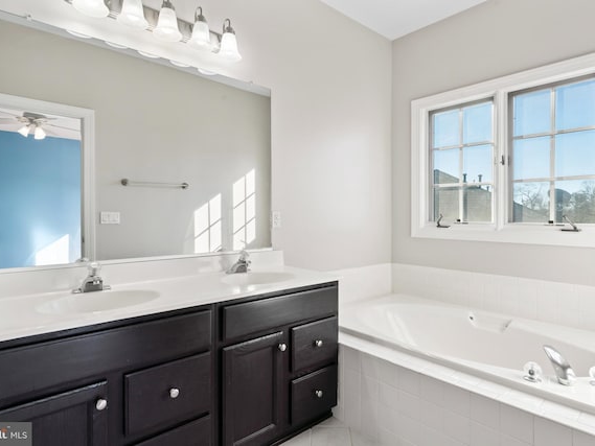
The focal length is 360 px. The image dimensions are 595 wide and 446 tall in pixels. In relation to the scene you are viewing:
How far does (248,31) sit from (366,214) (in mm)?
1562

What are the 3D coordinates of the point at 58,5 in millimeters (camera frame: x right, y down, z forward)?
(-1003, -911, 1492)

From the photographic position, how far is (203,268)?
76.3 inches

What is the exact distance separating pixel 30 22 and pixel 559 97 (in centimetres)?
291

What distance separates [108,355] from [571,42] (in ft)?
9.60

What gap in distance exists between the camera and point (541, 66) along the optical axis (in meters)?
2.30

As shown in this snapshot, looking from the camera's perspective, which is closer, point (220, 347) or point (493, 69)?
point (220, 347)

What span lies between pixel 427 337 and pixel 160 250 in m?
1.90

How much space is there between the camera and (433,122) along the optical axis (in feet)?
9.72

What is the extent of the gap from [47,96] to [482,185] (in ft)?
8.83

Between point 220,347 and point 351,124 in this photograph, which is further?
point 351,124

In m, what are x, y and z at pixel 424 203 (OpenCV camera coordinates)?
(1.04, -0.16, 2.96)

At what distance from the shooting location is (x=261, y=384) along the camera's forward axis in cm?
163

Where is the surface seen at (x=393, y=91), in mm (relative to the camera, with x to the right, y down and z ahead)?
(829, -1137, 3104)

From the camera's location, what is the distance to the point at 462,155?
280 cm

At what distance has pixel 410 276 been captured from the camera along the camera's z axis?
3.01 meters

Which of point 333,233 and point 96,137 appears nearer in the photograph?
point 96,137

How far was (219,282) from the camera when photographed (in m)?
1.74

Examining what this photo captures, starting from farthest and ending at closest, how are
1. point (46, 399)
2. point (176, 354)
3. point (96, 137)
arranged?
point (96, 137)
point (176, 354)
point (46, 399)

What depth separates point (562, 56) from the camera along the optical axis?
222 cm

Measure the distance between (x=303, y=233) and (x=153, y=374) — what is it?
1374mm

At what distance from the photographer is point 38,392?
1.06m

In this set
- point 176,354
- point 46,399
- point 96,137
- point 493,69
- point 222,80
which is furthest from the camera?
point 493,69
